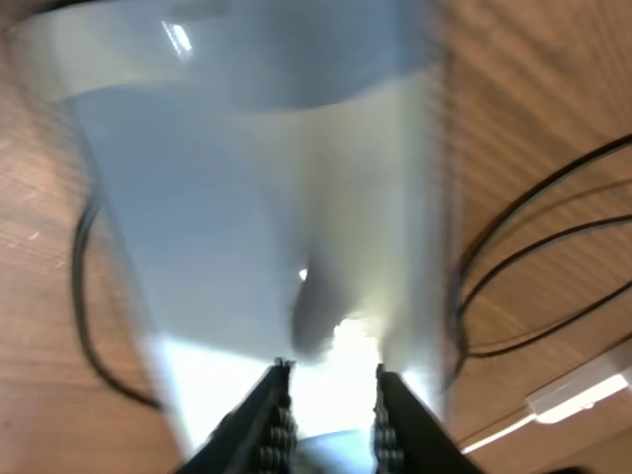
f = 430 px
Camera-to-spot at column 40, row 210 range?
~18.1 centimeters.
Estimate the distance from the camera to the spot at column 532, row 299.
~31.7 centimeters.
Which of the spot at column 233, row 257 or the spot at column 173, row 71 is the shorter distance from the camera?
The spot at column 173, row 71.
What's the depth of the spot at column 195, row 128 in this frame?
~16.8 centimeters.
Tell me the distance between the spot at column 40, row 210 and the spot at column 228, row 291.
~8.6 centimeters.
